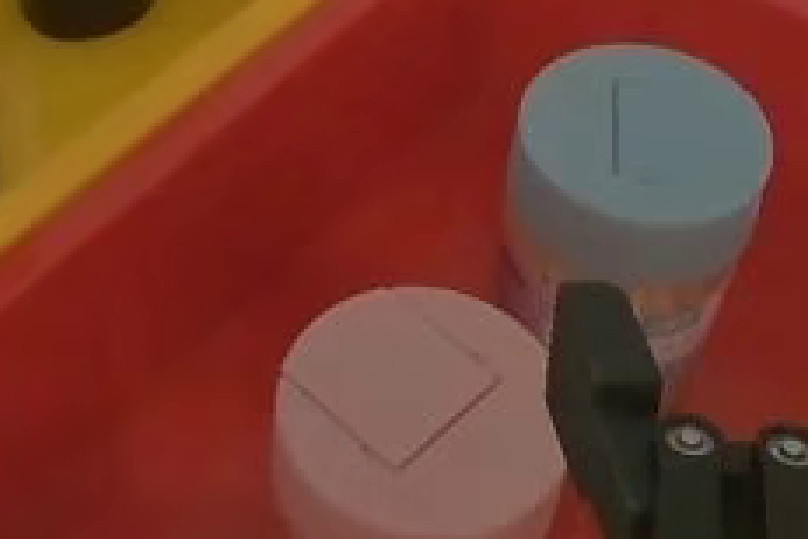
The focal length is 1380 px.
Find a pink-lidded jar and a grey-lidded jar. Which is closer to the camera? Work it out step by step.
Pink-lidded jar: at (421, 463), depth ≈ 21.9 cm
Grey-lidded jar: at (645, 148), depth ≈ 26.6 cm
Compare the depths: 21.9 < 26.6
Answer: pink-lidded jar
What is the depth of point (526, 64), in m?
0.371
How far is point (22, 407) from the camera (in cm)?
28.3
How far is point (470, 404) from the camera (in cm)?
22.6
